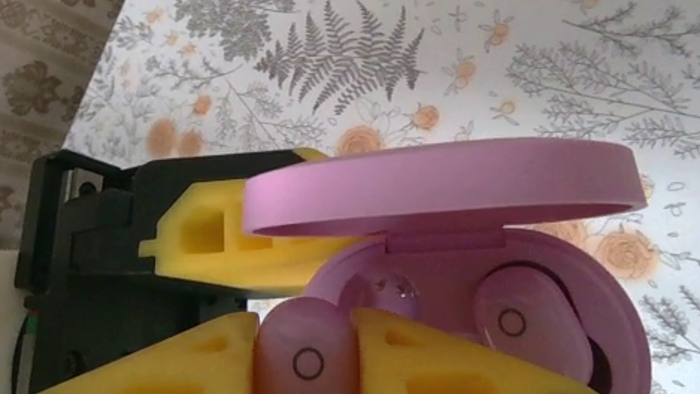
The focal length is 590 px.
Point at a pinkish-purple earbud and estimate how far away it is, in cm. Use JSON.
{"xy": [305, 355], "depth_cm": 7.7}
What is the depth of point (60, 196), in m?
0.15
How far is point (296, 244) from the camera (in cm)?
11.9
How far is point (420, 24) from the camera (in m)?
0.45
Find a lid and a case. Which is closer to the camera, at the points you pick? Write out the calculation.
Lid: pixel (442, 184), depth ≈ 7.2 cm
Case: pixel (590, 311), depth ≈ 9.3 cm
Depths: 7.2 < 9.3
Answer: lid
